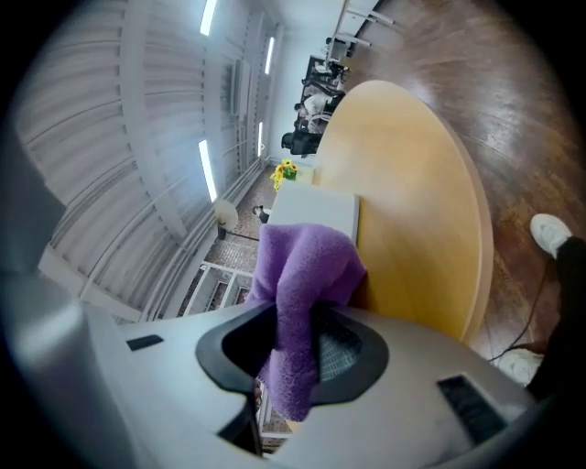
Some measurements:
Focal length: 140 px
**Question:** Measure how far the purple fleece cloth at (307, 274) and the spot at (396, 193) are from each other. I need it in meters.
**Answer:** roughly 0.09 m

**Question:** Compare the depth of the spot at (396, 193) and the spot at (367, 121); which is closer to the camera?
**Answer:** The spot at (396, 193), by the look of it.

**Question:** The purple fleece cloth at (307, 274) vs the spot at (286, 166): is the first one farther from the camera?
**Answer:** no

**Question:** closer to camera: the spot at (211, 118) or the spot at (268, 151)?
**Answer:** Going with the spot at (211, 118).

